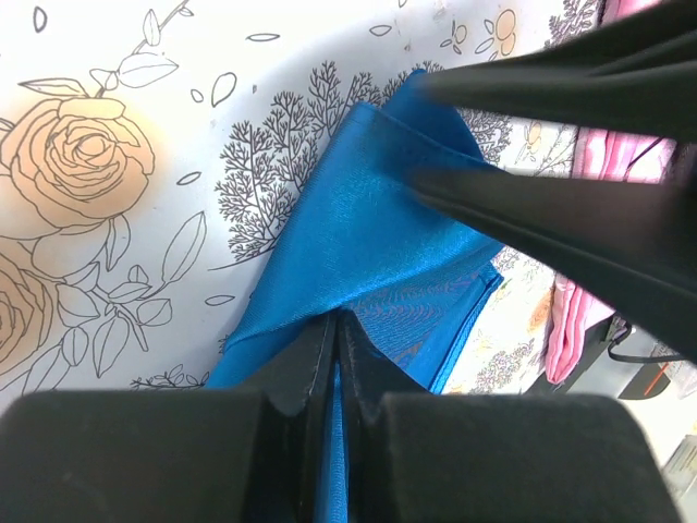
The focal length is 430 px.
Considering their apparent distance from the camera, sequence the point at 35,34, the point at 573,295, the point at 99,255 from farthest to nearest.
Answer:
the point at 573,295 → the point at 99,255 → the point at 35,34

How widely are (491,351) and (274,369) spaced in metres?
0.23

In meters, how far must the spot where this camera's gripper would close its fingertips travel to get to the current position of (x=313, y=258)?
0.04

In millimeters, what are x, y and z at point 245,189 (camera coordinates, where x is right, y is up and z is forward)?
(-25, 20, 112)

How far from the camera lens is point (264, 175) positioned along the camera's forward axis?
0.11 meters

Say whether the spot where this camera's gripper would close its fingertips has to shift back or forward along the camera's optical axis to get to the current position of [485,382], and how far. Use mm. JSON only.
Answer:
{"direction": "forward", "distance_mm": 154}

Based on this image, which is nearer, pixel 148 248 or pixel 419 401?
pixel 419 401

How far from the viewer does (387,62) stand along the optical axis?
123 mm

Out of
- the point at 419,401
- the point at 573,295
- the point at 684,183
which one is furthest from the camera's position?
the point at 573,295

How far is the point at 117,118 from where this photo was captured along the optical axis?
86mm

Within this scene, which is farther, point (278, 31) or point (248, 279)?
point (248, 279)

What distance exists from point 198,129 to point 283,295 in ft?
0.16

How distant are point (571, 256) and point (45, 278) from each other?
114 mm

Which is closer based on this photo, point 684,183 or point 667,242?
point 667,242

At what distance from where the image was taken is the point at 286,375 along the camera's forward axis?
85 millimetres

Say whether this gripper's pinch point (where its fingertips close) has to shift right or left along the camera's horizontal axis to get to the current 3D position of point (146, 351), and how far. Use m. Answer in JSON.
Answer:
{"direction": "left", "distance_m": 0.051}

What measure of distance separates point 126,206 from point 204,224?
0.02 meters

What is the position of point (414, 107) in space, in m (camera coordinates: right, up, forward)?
(0.022, 0.046, 0.125)

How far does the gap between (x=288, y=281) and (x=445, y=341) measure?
0.13 m

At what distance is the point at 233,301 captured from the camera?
126mm

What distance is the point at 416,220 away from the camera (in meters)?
0.13

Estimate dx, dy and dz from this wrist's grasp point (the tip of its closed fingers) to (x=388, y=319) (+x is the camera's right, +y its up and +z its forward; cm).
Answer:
(2.0, -0.3, 1.6)

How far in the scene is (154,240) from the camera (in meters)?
0.10

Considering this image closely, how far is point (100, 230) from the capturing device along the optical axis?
94 millimetres

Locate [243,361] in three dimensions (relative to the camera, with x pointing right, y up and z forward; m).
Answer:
(-0.028, -0.028, 0.124)

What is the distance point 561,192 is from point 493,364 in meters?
0.21

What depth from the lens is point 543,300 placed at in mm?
306
